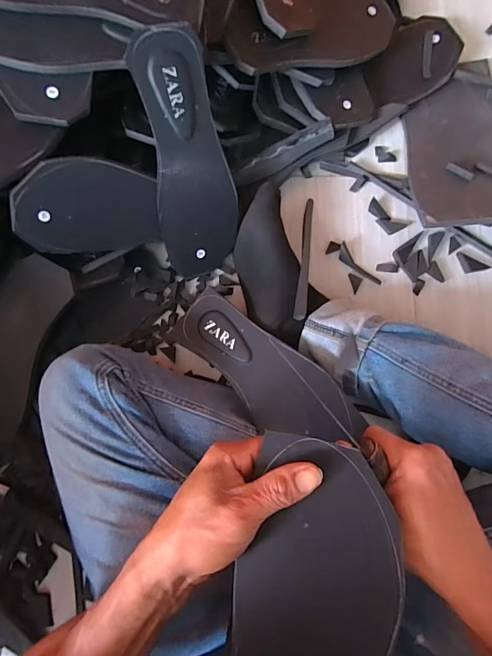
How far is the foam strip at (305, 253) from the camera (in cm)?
49.5
